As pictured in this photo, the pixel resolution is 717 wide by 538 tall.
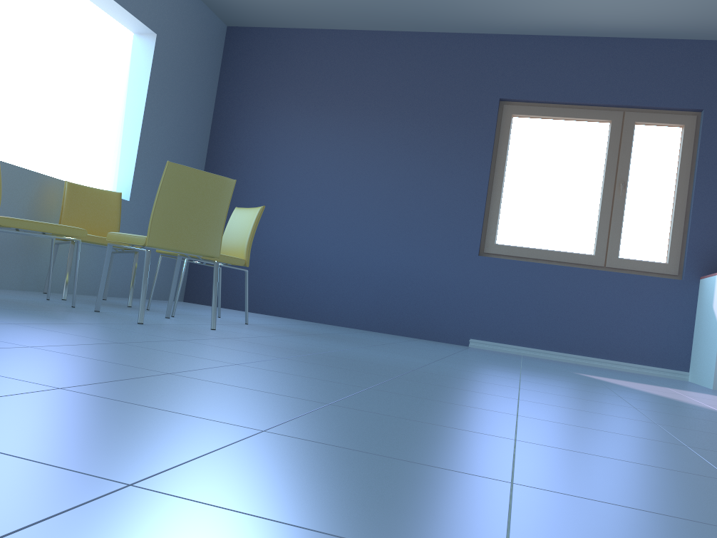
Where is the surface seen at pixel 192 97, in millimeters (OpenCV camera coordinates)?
(-1389, -1428, 5282)

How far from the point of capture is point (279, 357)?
2.14 m

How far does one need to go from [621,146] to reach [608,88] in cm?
45

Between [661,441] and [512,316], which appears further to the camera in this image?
[512,316]

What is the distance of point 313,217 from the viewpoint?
531 centimetres

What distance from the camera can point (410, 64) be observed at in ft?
17.1

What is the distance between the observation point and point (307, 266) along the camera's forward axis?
5.29 metres

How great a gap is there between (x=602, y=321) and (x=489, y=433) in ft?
12.2

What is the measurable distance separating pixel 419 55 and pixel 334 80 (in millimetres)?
743

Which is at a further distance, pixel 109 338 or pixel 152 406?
pixel 109 338

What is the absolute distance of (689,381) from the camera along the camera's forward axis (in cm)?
446

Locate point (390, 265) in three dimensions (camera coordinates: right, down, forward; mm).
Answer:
(262, -29, 5110)

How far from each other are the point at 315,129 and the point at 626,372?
3.10 metres

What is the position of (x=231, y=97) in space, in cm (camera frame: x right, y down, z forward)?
(-113, -152, 561)

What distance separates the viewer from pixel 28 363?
52.0 inches

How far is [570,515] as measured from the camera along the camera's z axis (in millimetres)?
787

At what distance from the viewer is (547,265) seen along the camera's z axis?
480cm

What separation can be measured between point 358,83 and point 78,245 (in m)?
3.02

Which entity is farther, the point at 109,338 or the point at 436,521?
the point at 109,338

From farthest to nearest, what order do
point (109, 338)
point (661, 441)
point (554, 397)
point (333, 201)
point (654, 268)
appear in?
point (333, 201)
point (654, 268)
point (554, 397)
point (109, 338)
point (661, 441)

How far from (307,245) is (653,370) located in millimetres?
2818

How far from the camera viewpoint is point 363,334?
14.6 feet

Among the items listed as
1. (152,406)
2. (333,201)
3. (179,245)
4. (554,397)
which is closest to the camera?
(152,406)
